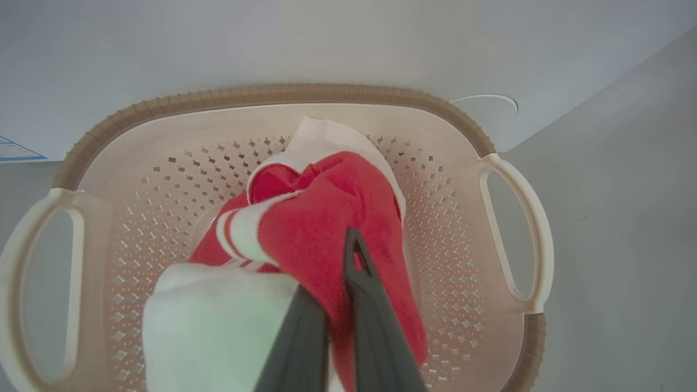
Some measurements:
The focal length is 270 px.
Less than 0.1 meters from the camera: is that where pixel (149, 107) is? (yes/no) no
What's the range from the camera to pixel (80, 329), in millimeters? Looks like 141 millimeters.
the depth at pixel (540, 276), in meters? 0.158 meters.
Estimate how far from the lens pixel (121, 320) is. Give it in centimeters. Somewhere near 17.3 centimeters.
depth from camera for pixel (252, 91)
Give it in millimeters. Somewhere near 149 millimeters.
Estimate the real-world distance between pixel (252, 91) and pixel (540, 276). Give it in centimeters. Looks like 20.2 centimeters.
